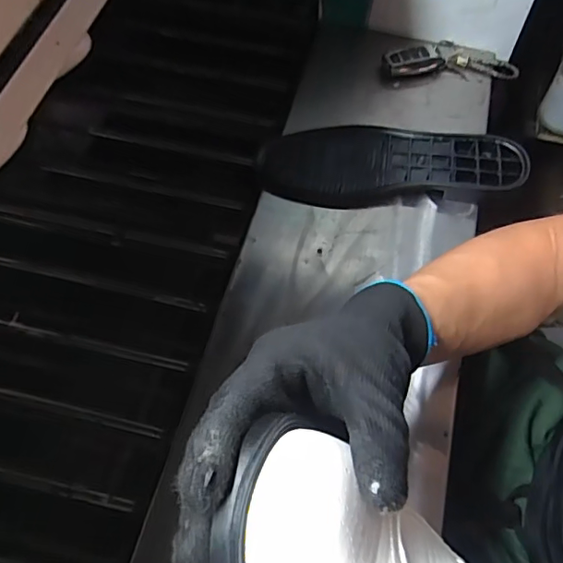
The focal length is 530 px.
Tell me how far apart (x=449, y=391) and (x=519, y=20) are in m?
0.464

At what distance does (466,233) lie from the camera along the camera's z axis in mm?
557

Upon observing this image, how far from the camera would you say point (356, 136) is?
0.593m

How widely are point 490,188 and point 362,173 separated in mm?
136

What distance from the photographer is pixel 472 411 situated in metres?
0.545

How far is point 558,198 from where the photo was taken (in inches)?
54.90

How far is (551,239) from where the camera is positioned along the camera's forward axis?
0.400m

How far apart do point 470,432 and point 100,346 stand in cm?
38.4

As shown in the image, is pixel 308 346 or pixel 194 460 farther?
pixel 308 346

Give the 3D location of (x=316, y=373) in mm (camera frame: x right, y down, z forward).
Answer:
(16, 42, 242)

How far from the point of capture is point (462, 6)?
0.629 meters

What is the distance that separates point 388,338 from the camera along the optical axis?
273mm

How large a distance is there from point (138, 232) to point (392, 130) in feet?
1.008

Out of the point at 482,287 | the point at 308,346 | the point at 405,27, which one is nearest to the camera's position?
the point at 308,346

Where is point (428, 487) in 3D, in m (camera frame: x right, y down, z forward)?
(0.125, 0.174, 0.441)

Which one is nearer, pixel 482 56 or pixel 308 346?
pixel 308 346

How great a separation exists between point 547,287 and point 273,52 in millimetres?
496

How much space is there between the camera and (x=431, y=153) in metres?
0.569

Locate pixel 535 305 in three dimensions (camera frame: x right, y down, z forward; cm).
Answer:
(19.6, 1.8, 39.4)

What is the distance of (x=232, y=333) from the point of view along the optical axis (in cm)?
50.8

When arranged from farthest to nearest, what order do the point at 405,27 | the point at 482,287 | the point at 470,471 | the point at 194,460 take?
the point at 405,27 > the point at 470,471 > the point at 482,287 > the point at 194,460

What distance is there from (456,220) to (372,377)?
372mm

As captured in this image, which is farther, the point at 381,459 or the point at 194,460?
the point at 381,459
